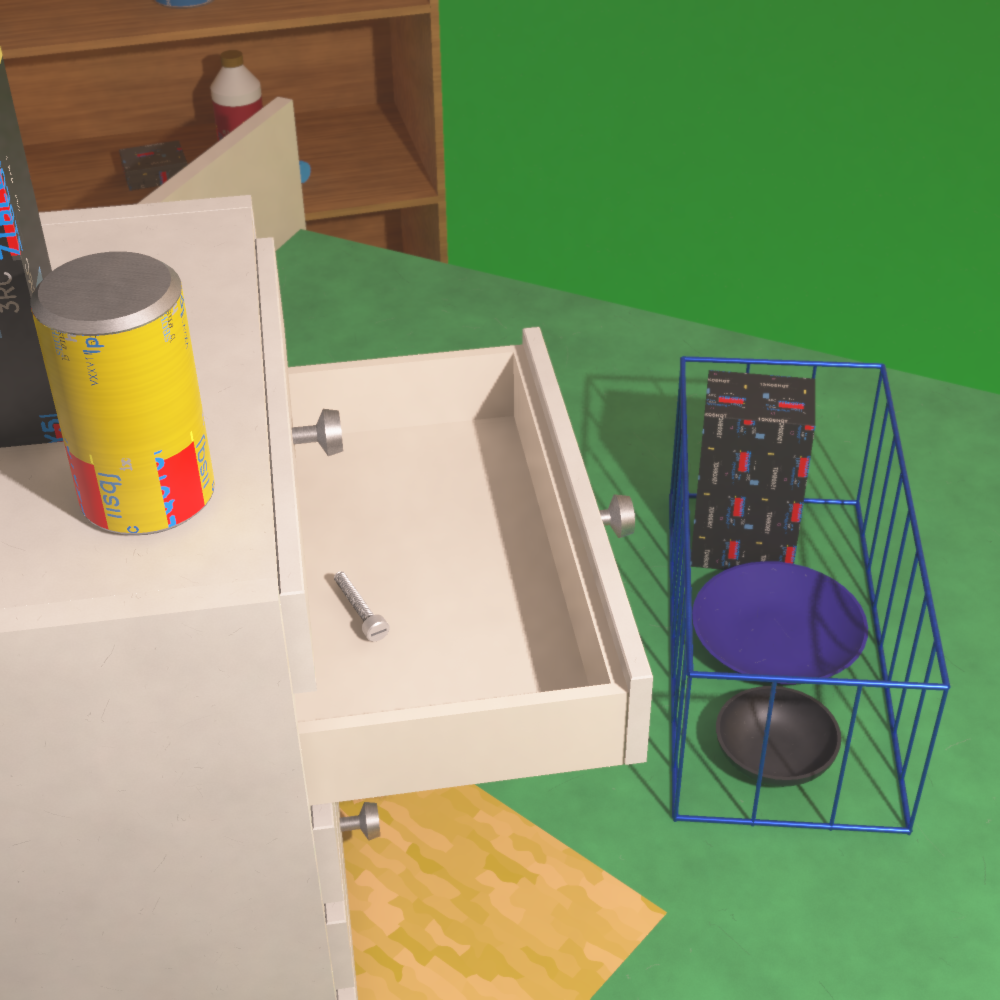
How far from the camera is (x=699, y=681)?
127.8 centimetres

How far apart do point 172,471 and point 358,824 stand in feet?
1.525

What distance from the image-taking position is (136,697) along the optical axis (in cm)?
71.6

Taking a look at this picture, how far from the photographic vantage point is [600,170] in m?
3.243

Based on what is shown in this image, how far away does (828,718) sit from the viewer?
1.209 metres

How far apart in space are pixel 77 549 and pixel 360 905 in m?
0.485

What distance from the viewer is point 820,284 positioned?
2.883 meters

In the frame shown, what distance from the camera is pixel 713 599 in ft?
4.360

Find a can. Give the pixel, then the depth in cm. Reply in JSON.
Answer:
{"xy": [125, 390], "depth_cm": 67.0}

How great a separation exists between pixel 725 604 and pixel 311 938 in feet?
1.922

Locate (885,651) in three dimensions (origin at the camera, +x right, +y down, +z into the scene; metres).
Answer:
(0.331, 0.130, 1.302)

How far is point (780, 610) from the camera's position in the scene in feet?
4.385

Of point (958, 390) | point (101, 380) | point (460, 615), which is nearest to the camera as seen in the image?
point (101, 380)

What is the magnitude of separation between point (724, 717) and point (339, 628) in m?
0.413

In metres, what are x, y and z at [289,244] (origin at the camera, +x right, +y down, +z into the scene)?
(-0.255, -0.310, 1.838)

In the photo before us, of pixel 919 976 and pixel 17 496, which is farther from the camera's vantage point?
pixel 919 976

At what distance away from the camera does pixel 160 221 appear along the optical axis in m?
0.960

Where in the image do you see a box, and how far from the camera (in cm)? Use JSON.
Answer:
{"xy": [752, 468], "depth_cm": 130.4}

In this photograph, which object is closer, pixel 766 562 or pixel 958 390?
pixel 766 562
